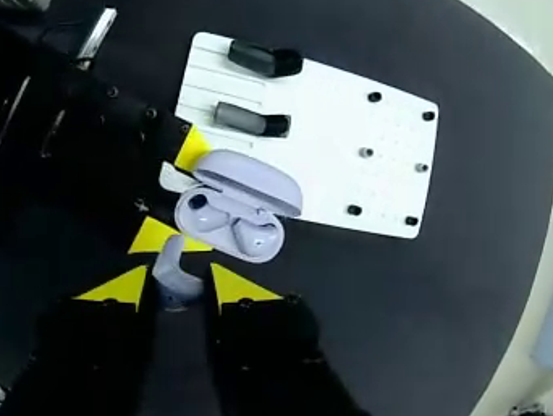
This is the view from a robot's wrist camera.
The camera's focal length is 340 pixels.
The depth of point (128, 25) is 276 millimeters.
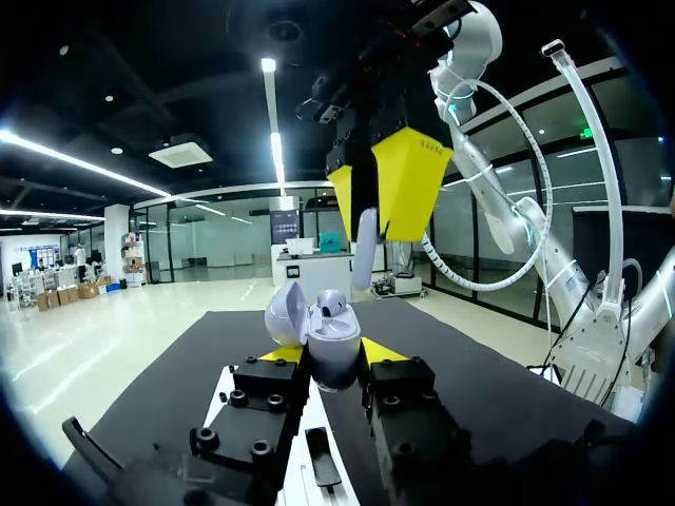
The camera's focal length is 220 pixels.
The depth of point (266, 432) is 47 millimeters.
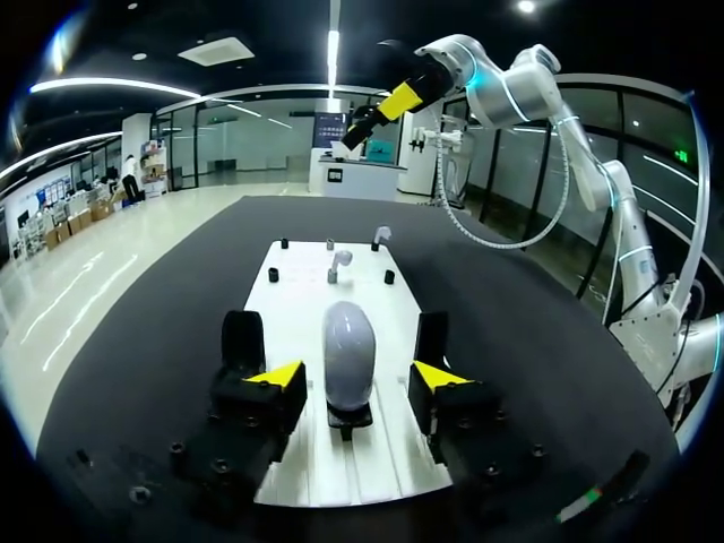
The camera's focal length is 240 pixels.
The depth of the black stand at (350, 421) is 95 millimeters.
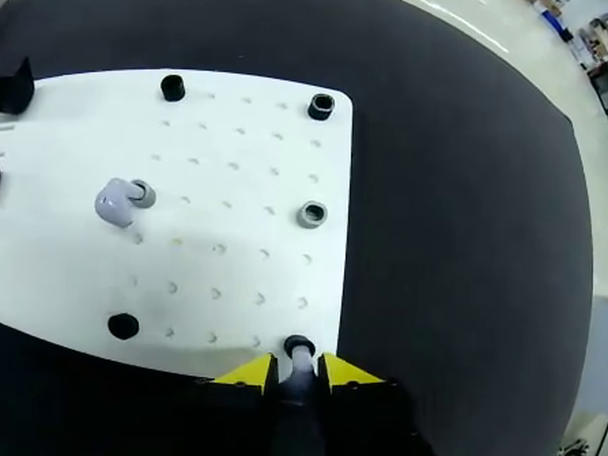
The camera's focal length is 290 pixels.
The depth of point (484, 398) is 148 millimeters.
